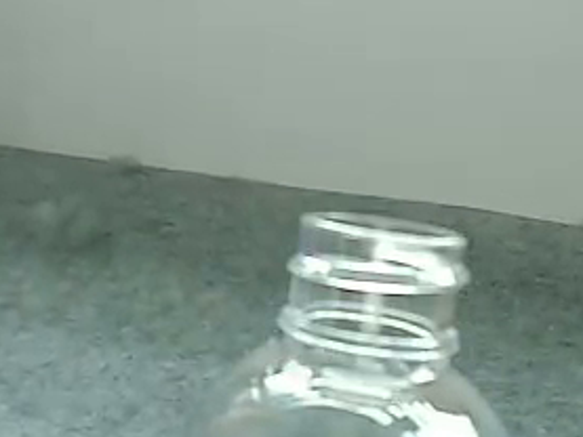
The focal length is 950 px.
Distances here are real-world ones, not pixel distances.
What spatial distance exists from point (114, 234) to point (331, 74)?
0.433ft

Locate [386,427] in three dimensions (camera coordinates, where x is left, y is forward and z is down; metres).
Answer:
(-0.011, 0.106, 0.024)

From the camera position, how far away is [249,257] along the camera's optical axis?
0.44m

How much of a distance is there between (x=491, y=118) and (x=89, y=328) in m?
0.21

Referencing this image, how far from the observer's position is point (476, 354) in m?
0.37

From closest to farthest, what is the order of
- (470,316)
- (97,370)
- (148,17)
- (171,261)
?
(97,370)
(470,316)
(171,261)
(148,17)

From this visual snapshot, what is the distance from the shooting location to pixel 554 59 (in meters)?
0.44

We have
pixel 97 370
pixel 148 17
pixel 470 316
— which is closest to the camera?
pixel 97 370

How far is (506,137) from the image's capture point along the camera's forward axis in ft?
1.51

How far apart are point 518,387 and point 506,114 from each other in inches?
6.08

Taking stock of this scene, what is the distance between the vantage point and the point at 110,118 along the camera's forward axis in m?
0.53

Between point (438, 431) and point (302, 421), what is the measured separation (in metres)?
0.02

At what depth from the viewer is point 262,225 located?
1.532 feet

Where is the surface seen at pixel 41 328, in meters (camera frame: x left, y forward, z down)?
(0.102, 0.384, 0.045)

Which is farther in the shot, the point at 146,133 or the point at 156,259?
the point at 146,133

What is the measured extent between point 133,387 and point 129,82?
21.5 centimetres

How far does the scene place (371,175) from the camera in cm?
49.1

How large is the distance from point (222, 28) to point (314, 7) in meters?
0.05

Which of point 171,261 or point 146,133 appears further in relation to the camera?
point 146,133

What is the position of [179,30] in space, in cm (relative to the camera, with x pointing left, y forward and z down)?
(5.7, 49.1, -9.5)

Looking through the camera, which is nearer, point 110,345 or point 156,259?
point 110,345

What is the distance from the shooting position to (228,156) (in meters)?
0.51

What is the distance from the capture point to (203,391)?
34.8cm
